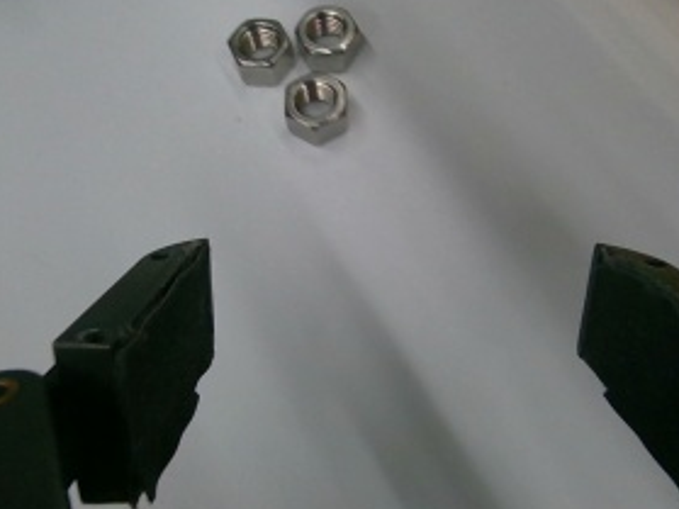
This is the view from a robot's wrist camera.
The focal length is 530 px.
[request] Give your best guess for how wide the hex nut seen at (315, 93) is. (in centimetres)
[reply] About 2.1 centimetres
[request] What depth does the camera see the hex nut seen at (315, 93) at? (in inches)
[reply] About 7.5 inches
